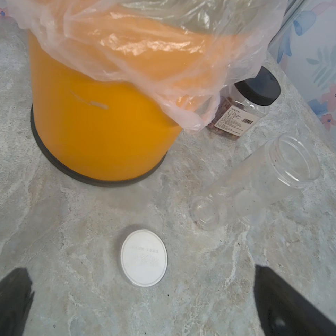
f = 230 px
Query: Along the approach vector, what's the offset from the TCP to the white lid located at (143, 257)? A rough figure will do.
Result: approx. 14 cm
